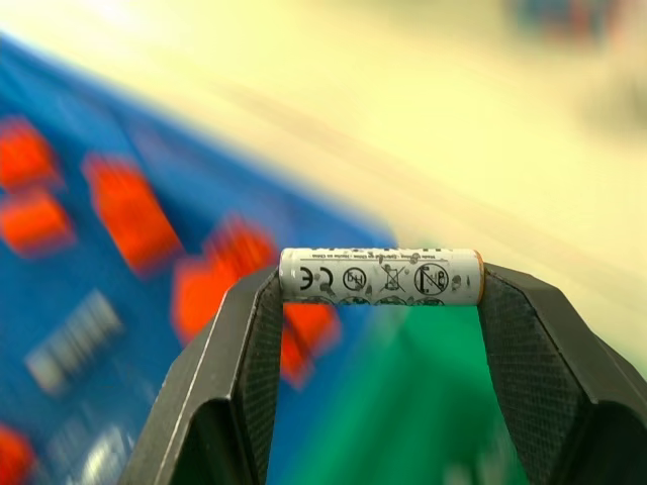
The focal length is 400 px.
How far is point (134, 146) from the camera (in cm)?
24.8
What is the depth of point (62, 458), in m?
0.178
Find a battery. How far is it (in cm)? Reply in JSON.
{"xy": [380, 277], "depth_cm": 9.2}
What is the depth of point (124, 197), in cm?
22.9
